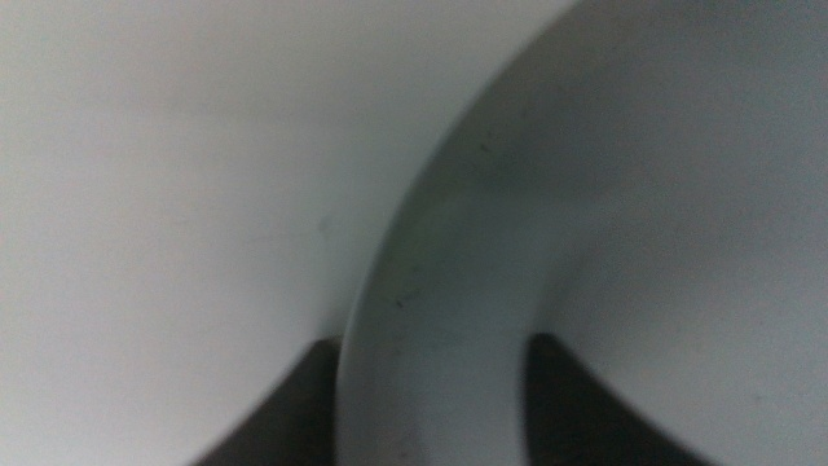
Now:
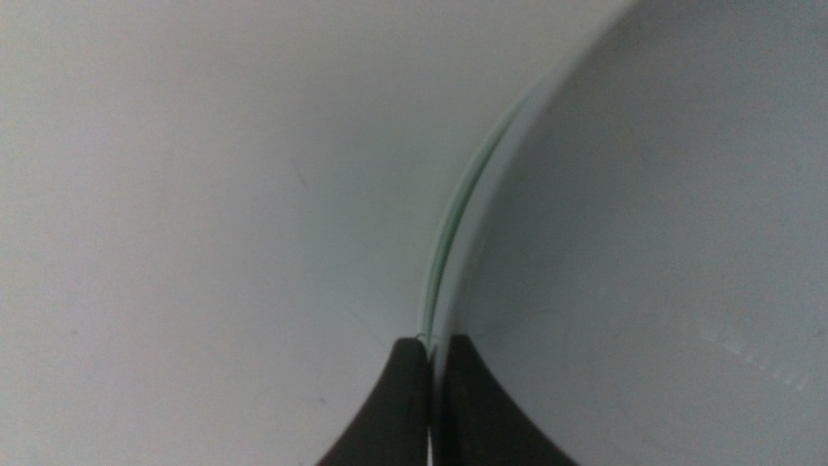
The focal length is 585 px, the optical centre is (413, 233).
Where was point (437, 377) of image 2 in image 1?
on the gripper
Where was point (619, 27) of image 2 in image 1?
out of view
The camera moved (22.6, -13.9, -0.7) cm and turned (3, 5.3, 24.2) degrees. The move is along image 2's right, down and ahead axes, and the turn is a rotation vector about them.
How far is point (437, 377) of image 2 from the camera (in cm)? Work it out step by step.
Same point in image 1: it moves with the camera, so can't triangulate
Depth ≈ 11.1 cm
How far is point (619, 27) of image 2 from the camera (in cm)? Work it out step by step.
Same point in image 1: out of view, so can't triangulate
Depth ≈ 18.9 cm
